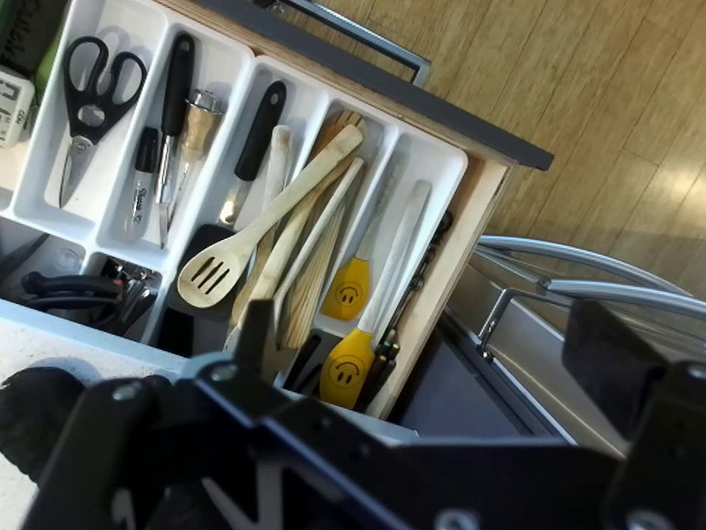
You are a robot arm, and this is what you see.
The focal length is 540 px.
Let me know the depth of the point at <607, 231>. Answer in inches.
It's roughly 66.7 inches from the lens.
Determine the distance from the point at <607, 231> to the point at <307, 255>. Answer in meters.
roughly 1.334 meters
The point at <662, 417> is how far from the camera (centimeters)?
Its depth is about 9.9 centimeters.
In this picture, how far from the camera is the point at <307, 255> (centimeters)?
About 64.8 centimeters.
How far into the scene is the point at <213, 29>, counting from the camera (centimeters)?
Roughly 57.1 centimeters from the viewpoint.
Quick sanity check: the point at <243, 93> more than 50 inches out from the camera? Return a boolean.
False
